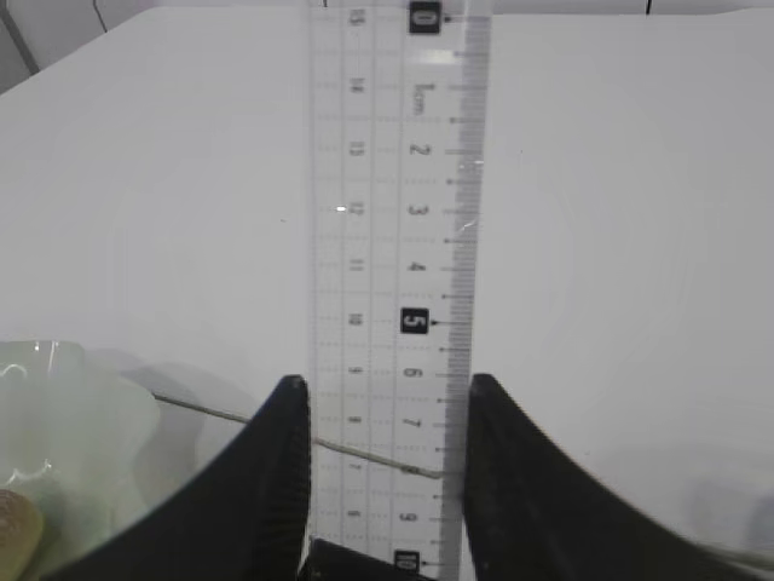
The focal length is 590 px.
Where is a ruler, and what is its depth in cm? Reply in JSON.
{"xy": [396, 72], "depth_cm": 10.1}
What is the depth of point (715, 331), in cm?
31.7
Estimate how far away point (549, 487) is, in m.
0.078
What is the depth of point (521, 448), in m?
0.088
